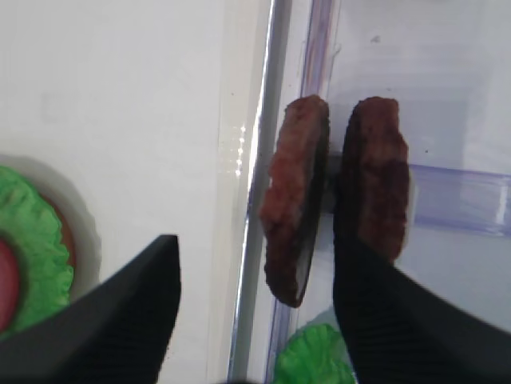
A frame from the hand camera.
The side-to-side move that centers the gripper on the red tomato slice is 140 mm to the left.
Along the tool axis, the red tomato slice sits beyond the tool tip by 84 mm.
